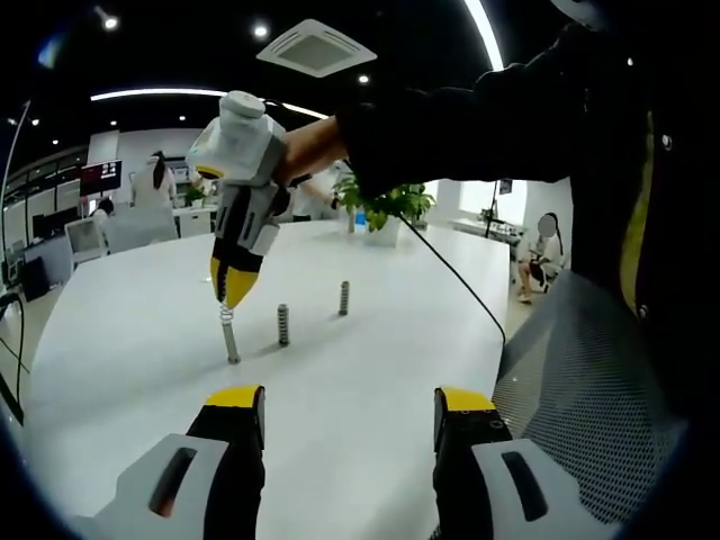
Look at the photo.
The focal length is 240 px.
**Please identify which of point (x=200, y=395) and point (x=173, y=191) is nearest the camera.**
point (x=200, y=395)

**Now determine: point (x=187, y=244) or the bare pin at (x=233, y=345), which is farther from the camera?**
point (x=187, y=244)

**The held spring at (x=226, y=313) is how far from the camera?**
0.235 m

**Which of point (x=505, y=239) and point (x=174, y=386) is at the front, depth-wise?**
point (x=174, y=386)

**What's the depth to point (x=302, y=107)?**
3.763 m

**I want to know how far point (x=443, y=414) is from the camera.**
0.083 m

**How far apart are point (x=173, y=191) and the bare pin at (x=233, y=345) in real space, point to point?**
2.540 m

**Tell me how far it is between point (x=443, y=414) and the held spring at (x=226, y=313).**
0.235 m

